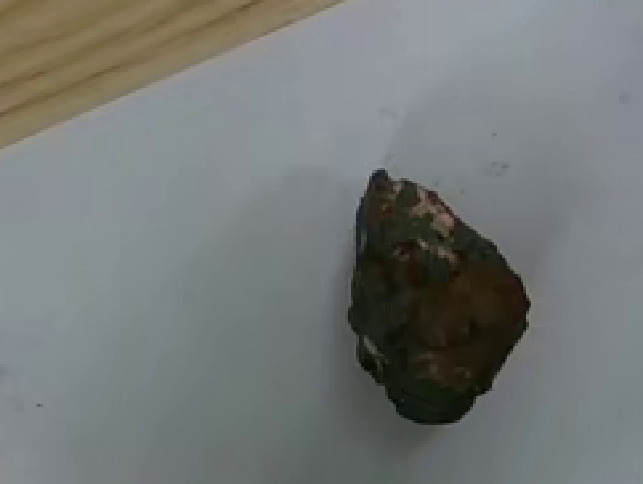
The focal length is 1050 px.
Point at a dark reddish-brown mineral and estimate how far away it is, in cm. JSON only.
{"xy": [434, 296], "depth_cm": 10.7}
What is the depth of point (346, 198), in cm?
12.3
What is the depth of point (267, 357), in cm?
12.9
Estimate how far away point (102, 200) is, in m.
0.12
